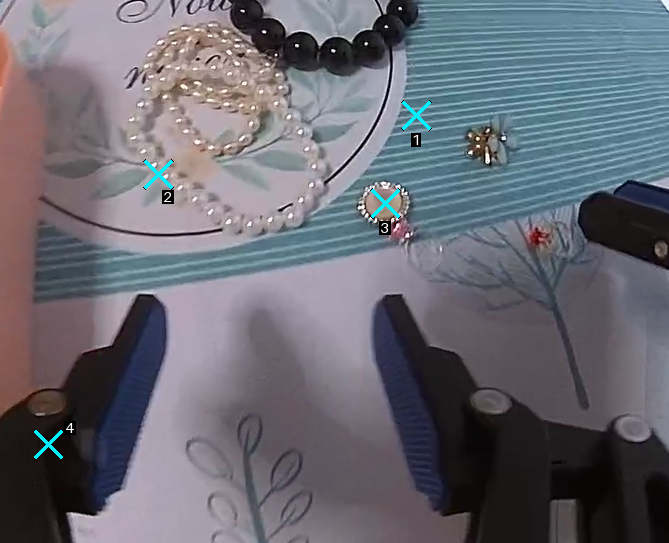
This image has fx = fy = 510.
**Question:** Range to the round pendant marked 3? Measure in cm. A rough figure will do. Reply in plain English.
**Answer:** Roughly 19 cm.

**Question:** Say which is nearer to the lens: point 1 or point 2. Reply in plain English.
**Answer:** Point 2 is the nearer one.

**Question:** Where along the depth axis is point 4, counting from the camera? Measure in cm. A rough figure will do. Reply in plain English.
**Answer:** Roughly 7 cm.

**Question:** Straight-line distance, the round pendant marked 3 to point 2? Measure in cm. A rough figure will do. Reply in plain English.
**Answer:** Looks like 9 cm.

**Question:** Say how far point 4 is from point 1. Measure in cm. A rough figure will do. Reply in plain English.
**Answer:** About 19 cm, straight-line.

